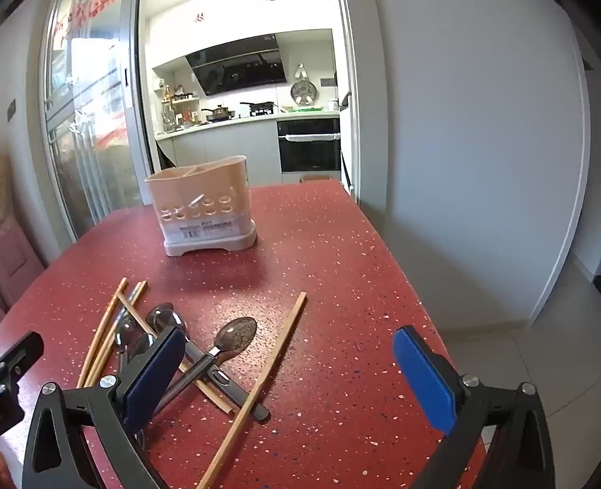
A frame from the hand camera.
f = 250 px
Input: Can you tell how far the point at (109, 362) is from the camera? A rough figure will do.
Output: 178 millimetres
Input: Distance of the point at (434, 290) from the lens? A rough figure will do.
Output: 686 millimetres
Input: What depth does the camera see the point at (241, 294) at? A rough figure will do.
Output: 275 millimetres
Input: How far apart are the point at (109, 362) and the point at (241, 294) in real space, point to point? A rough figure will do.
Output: 175 millimetres
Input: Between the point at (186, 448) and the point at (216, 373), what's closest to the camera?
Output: the point at (186, 448)
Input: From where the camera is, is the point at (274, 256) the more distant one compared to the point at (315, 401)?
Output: yes
